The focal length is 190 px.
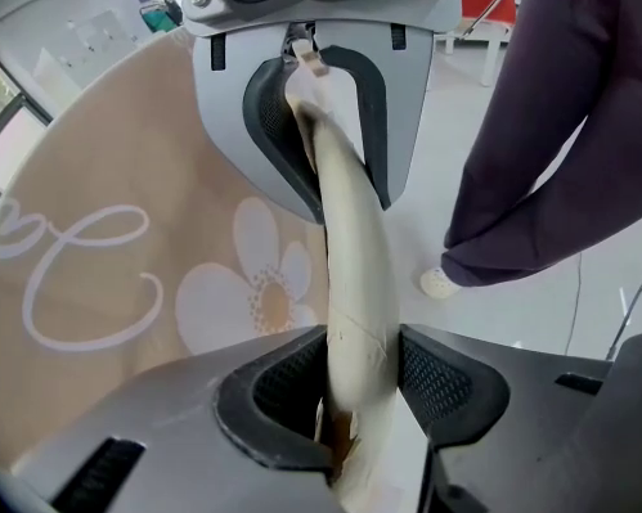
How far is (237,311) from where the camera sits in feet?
0.45

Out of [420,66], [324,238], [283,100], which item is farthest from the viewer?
[324,238]

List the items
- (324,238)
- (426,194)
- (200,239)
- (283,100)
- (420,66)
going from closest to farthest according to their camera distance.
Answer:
(420,66), (283,100), (200,239), (324,238), (426,194)

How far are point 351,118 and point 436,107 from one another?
0.60 m

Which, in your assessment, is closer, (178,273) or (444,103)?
(178,273)

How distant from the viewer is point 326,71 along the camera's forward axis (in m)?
1.40

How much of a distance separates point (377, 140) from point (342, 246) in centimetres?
5.6

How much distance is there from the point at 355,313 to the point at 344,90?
179.6 centimetres

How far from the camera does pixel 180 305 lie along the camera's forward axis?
0.10 meters

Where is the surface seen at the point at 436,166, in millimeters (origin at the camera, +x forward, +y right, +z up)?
(807, 581, 455)

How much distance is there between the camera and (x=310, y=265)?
253 mm

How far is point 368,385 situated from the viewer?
75mm

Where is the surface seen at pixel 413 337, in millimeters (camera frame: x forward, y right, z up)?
(82, 41, -39)

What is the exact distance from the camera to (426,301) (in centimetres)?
65.3

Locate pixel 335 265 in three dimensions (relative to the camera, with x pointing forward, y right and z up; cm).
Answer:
(9.0, 0.6, -0.4)

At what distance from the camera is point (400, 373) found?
0.09 metres

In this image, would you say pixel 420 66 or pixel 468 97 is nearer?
pixel 420 66

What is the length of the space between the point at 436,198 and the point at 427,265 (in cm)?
32.9

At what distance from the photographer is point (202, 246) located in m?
0.11

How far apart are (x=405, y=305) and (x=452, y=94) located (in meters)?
1.49

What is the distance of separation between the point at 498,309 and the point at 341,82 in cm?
194.9

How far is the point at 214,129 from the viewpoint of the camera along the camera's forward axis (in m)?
0.07
